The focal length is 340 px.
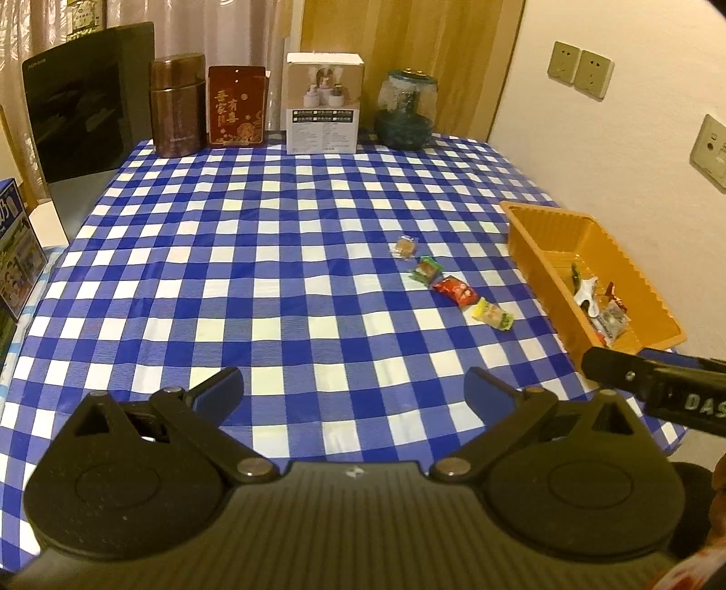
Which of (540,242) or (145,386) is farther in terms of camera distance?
(540,242)

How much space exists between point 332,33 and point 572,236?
23.69 inches

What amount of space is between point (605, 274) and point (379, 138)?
51.5cm

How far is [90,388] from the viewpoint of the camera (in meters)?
0.230

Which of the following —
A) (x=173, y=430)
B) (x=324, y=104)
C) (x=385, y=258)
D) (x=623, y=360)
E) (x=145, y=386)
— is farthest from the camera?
(x=324, y=104)

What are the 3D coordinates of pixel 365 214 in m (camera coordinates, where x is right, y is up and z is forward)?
(0.018, 0.104, 0.479)

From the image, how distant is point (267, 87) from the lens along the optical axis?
53.5cm

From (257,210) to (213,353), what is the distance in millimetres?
241

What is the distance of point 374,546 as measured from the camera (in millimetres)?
40

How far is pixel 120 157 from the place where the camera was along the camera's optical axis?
678 millimetres

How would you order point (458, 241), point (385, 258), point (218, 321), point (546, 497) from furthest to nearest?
point (458, 241) → point (385, 258) → point (218, 321) → point (546, 497)

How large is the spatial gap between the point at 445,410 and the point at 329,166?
45.7 centimetres

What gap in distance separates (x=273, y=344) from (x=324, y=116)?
44.6cm

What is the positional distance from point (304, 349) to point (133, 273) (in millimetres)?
228

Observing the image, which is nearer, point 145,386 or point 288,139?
point 145,386

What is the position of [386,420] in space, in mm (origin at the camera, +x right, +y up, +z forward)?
(28, -112, 265)

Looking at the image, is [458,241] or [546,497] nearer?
[546,497]

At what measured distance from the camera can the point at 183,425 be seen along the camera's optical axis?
71mm

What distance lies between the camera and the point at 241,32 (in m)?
1.100

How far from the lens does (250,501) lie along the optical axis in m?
0.049

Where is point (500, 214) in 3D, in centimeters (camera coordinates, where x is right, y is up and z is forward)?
(25.4, 12.4, 53.6)

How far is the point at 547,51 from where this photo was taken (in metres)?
0.526

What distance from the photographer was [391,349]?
319 mm
